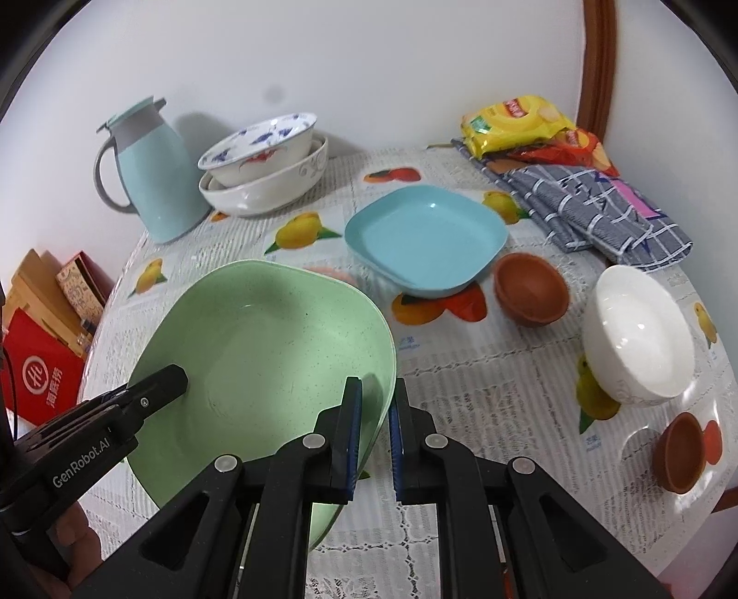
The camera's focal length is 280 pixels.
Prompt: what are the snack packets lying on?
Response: the folded checked cloth

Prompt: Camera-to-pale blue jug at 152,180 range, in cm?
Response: Around 28.5 centimeters.

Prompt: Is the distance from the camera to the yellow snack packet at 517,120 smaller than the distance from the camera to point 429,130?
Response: Yes.

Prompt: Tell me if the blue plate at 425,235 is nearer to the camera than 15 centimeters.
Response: No.

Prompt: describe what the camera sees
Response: A black gripper is at a big green dish on a table with a fruit-patterned cloth, with other bowls, a plate, a jug, snack packets and a folded checked cloth around it.

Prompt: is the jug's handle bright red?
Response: No, the jug's handle is grey.

